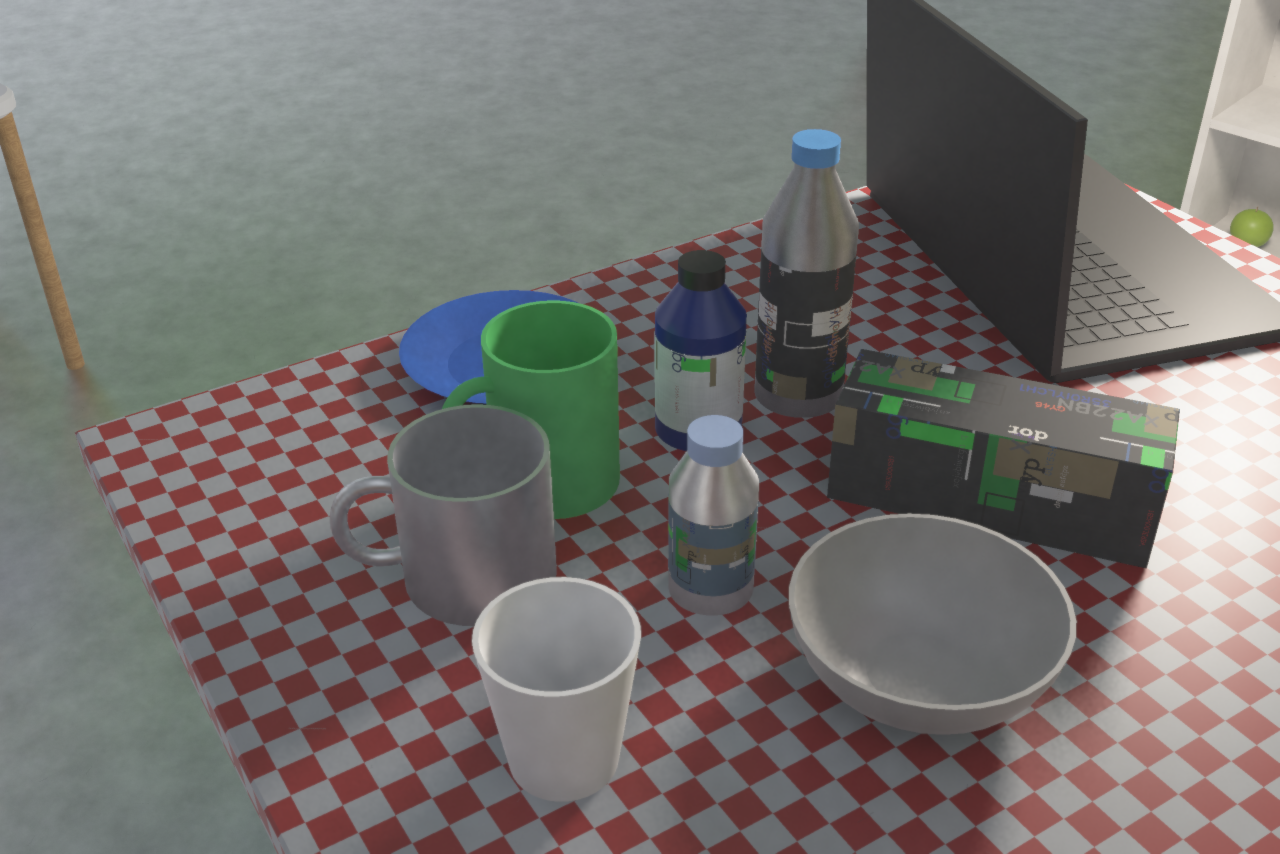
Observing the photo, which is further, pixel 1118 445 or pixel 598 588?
pixel 1118 445

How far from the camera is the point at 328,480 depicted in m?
0.899

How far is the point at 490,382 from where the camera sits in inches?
32.47

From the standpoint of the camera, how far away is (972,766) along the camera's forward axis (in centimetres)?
70.4

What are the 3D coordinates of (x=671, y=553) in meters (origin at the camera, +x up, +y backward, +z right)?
(-0.072, -0.788, 0.018)

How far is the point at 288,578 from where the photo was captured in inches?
32.40

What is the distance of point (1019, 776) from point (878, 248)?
0.552 m

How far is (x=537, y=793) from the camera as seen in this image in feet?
2.255

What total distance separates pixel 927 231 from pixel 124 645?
1.146 m

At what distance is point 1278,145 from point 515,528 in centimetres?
195.0

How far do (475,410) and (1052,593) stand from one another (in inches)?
13.29

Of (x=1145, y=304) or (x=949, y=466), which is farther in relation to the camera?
(x=1145, y=304)

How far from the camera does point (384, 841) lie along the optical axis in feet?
2.196

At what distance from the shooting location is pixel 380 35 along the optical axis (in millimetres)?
3445

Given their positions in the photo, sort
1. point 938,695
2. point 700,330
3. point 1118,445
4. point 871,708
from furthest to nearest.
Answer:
point 700,330, point 1118,445, point 938,695, point 871,708

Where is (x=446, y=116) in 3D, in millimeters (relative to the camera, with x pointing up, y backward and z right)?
(680, -3037, -424)

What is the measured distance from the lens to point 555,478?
847mm
